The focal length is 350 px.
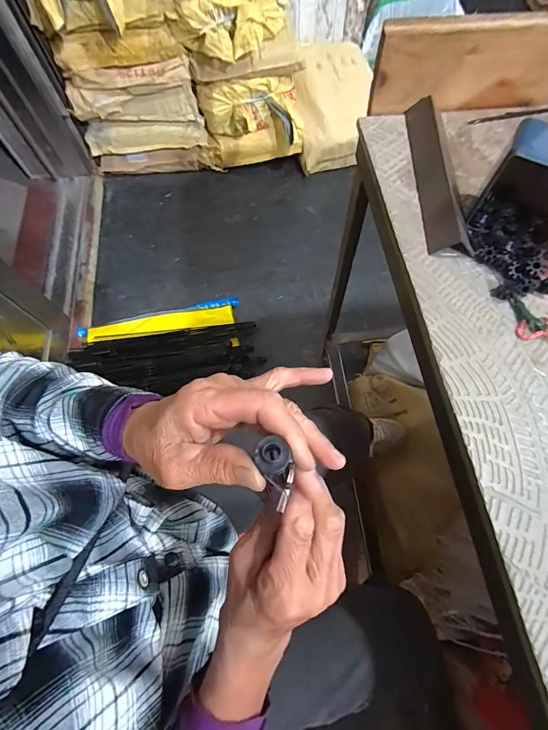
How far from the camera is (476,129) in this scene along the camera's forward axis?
464 millimetres

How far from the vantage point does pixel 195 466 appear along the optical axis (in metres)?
0.188

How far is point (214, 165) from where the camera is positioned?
1.620 m

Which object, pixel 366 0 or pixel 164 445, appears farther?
pixel 366 0

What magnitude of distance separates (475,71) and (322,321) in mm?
867

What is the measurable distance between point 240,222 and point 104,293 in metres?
0.631

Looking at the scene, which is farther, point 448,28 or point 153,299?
point 153,299

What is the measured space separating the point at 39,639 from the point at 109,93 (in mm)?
1632

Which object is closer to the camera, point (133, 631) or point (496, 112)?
point (133, 631)

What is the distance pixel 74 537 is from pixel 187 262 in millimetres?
1329

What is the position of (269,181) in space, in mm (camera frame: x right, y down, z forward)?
(-14, -848, 1608)

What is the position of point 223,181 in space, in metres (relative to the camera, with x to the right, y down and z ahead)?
(-0.224, -0.841, 1.606)

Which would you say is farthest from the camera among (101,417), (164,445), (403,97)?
(403,97)

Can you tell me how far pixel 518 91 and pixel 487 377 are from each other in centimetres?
44.6

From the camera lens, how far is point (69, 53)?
1.253 m

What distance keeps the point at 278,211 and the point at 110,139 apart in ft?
2.400

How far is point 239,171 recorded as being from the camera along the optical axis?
163.4 centimetres

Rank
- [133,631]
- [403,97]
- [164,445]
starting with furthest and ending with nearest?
[403,97] → [133,631] → [164,445]

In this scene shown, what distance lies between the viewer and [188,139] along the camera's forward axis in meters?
1.505

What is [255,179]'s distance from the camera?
5.294 ft

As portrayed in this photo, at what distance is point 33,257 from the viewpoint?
161.5 centimetres

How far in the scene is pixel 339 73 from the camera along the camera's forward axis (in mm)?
1585

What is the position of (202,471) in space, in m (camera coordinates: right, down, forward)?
(-0.037, 0.056, 0.187)
